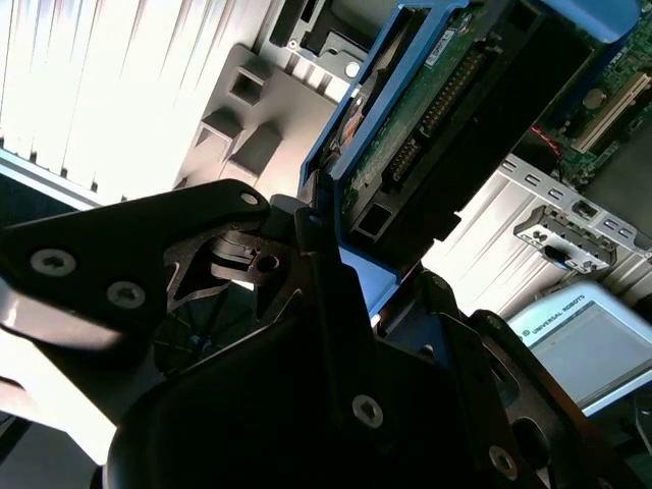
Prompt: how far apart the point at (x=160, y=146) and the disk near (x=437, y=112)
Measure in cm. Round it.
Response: 44 centimetres

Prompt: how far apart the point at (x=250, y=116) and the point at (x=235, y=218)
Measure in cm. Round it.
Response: 38 centimetres

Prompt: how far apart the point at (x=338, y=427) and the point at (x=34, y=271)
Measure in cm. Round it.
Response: 6 centimetres

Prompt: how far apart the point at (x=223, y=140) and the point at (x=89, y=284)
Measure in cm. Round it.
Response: 42 centimetres

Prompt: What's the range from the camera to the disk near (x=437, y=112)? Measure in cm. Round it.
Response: 11 centimetres

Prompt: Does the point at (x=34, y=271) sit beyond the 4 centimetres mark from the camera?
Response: yes

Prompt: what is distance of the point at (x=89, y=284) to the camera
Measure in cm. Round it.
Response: 7 centimetres

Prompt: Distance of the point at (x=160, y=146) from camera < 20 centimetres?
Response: no

